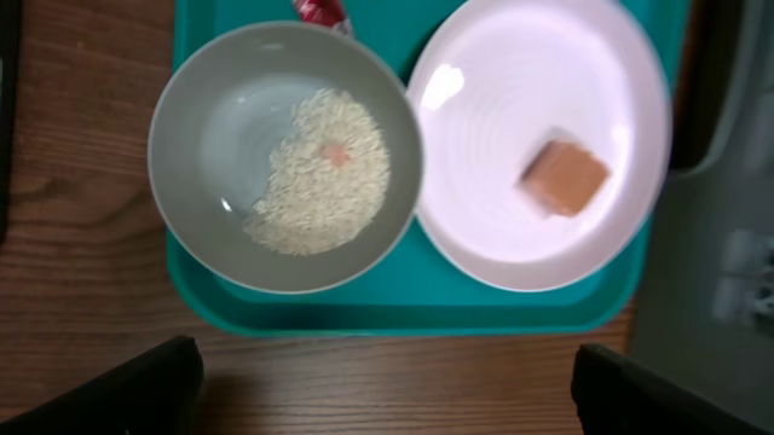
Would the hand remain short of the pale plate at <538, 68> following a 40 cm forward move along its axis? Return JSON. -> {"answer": false}
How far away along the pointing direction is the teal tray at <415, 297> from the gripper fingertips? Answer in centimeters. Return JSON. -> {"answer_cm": 13.1}
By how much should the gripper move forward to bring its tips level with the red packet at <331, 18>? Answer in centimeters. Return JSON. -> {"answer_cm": 15.7}
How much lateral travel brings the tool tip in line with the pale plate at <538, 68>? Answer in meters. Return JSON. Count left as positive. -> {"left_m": -0.095}
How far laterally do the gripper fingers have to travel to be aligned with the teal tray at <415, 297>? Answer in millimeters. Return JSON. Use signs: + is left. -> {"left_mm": -18}
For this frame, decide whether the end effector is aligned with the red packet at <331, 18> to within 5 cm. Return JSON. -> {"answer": false}
